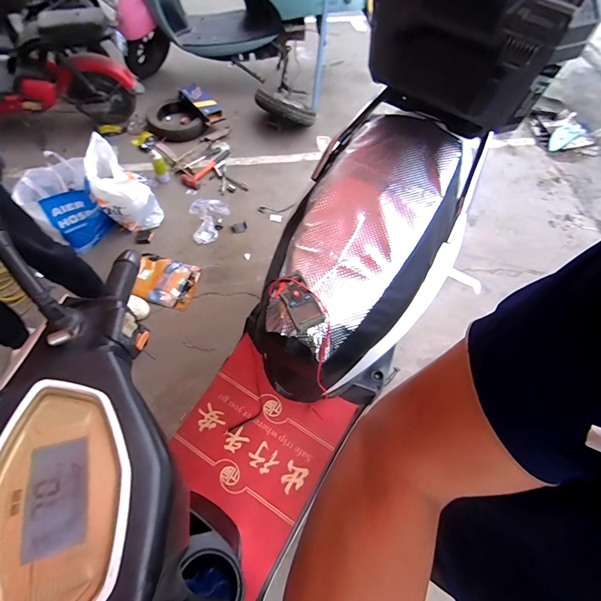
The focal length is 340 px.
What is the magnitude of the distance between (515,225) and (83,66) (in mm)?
2144

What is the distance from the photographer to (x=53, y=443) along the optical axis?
0.288m

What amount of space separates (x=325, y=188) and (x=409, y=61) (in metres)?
0.291

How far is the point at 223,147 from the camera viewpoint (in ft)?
6.101

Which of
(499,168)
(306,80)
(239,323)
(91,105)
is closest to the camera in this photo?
(239,323)

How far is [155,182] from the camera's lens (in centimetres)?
167.3

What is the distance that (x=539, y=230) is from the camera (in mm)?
1609

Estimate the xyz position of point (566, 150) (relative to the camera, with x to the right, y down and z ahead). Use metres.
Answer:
(1.449, -0.814, 1.829)

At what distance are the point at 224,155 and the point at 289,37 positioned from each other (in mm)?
742

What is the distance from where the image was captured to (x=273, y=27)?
1.775 metres

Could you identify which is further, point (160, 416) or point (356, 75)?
point (356, 75)

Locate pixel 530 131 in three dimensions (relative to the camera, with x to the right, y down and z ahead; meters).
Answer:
(1.317, -0.969, 1.921)

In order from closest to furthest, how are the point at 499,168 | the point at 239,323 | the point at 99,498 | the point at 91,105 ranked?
1. the point at 99,498
2. the point at 239,323
3. the point at 91,105
4. the point at 499,168

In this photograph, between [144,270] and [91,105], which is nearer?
[144,270]

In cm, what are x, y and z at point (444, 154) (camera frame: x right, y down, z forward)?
(32.3, -32.7, 75.1)

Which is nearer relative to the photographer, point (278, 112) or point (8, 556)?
point (8, 556)

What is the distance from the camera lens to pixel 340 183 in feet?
2.429

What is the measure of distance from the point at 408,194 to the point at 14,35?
174.4 cm

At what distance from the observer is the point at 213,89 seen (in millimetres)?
2046

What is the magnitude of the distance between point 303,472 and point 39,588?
0.708 metres

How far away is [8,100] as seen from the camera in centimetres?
150.9

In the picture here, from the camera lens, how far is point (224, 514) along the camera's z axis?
807 millimetres

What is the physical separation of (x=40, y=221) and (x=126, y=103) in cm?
84.4
